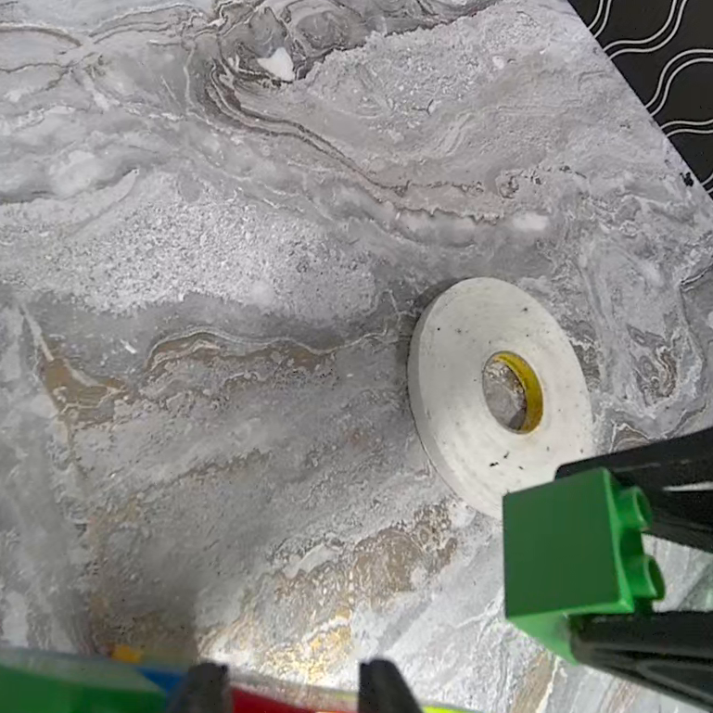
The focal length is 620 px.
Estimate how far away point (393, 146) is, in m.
0.354
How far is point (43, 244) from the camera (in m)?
0.245
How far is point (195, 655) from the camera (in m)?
0.225
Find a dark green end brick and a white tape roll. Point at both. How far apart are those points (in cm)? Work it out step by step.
Dark green end brick: at (577, 560), depth ≈ 14.5 cm
White tape roll: at (484, 321), depth ≈ 33.0 cm
Offset across the image ≈ 6.9 cm
Depth offset = 33.0 - 14.5 = 18.5 cm
Straight-line distance = √(offset across the image² + depth offset²) = √(6.9² + 18.5²) = 19.7 cm
